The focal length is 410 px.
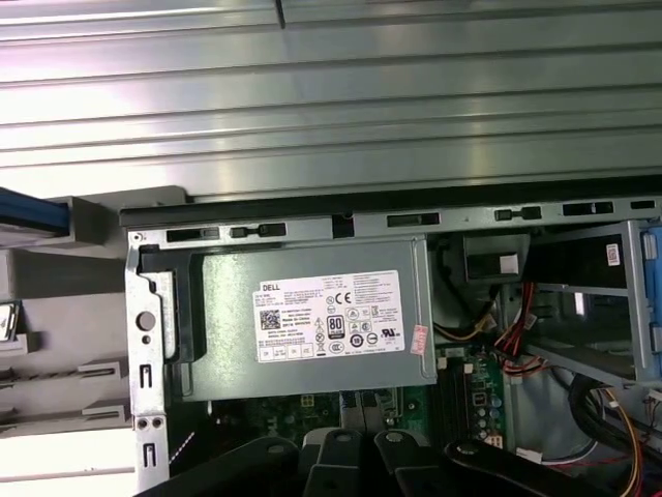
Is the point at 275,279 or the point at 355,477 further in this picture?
the point at 275,279

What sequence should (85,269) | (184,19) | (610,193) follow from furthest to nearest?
(184,19) > (85,269) > (610,193)

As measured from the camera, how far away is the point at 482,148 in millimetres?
382

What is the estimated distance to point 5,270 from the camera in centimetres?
22.7

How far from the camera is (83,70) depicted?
381 mm

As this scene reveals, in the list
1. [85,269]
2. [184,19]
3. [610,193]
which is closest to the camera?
[610,193]

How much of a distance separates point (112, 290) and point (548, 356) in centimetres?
35.6

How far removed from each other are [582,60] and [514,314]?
0.253 metres

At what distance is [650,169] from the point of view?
38.2 centimetres

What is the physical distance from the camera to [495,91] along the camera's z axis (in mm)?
385

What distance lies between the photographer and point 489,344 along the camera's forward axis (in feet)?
1.097

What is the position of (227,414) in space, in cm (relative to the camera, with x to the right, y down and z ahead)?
(-8.5, 13.2, 33.4)

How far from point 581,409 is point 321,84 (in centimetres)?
35.5

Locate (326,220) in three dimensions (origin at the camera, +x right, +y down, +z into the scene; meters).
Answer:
(-0.002, -0.017, 0.207)

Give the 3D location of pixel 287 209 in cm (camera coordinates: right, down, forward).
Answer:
(-2.2, -2.2, 20.7)

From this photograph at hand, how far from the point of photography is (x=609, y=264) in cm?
23.5

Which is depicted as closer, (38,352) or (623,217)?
(623,217)

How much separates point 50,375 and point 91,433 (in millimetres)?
64

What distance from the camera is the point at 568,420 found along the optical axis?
0.369m

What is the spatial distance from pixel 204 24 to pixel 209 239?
281mm

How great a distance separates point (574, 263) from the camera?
268 millimetres

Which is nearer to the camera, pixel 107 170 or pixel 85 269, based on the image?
pixel 85 269

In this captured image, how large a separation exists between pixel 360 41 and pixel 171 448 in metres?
0.366
